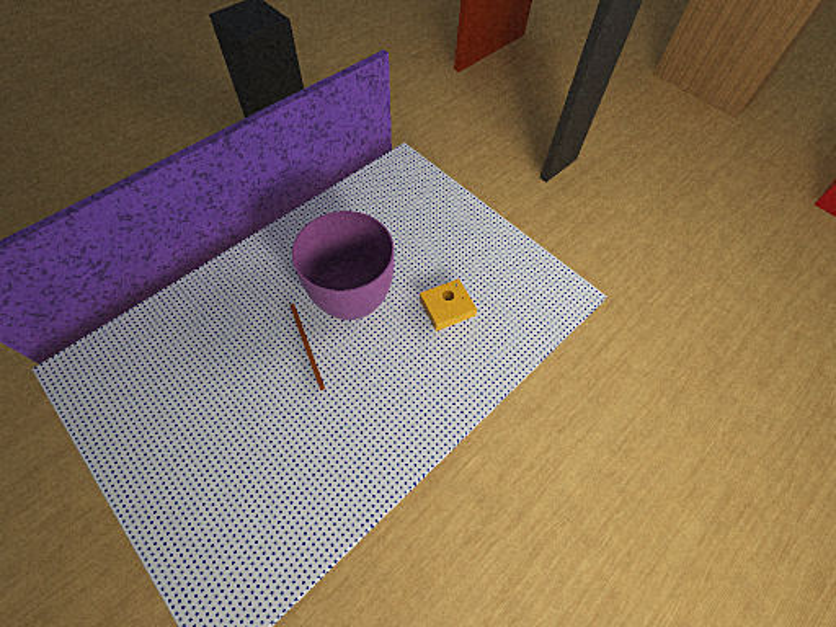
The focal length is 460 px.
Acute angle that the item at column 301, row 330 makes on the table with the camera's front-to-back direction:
27°
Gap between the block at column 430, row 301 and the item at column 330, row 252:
6 centimetres
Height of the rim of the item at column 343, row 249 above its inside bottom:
14 centimetres
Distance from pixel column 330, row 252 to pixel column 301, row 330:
19 centimetres
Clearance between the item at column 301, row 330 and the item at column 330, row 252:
4 centimetres
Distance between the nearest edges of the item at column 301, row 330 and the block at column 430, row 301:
25 centimetres
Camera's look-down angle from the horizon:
60°
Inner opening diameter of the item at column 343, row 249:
18 centimetres
